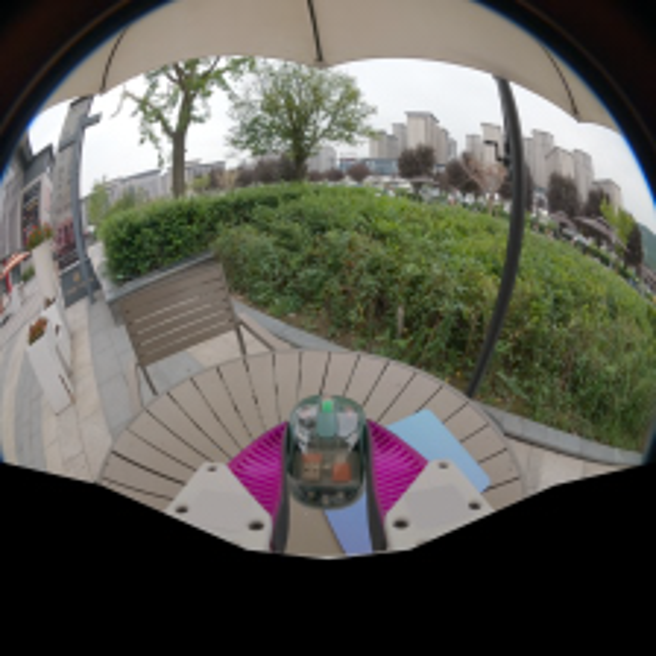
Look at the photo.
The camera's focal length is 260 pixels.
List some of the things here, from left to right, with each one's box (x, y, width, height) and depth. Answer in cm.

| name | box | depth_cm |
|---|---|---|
| green hedge | [100, 184, 208, 97] | 257.0 |
| brown slatted chair | [120, 258, 170, 137] | 93.4 |
| light blue paper | [325, 410, 164, 144] | 41.0 |

